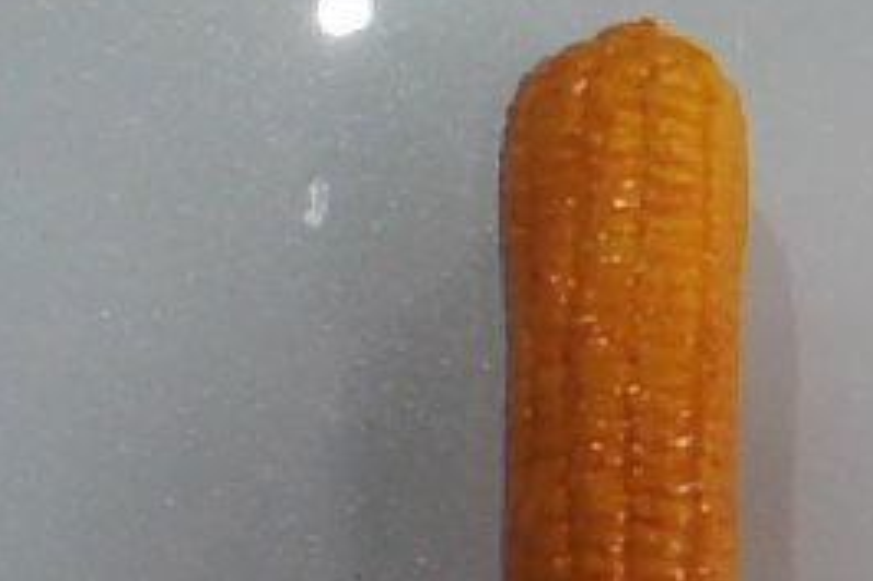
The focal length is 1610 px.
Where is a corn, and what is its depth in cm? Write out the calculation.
Pixel: (625, 129)
Edge pixels: (507, 426), (736, 426)
Size in pixels = 736 - 507 = 229 px
Actual size ≈ 3.8 cm
Depth = focal length · actual size / size in pixels = 1610 · 3.8 / 229 = 26.7 cm
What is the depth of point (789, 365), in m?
0.303
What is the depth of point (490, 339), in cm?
30.9
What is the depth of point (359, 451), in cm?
30.4
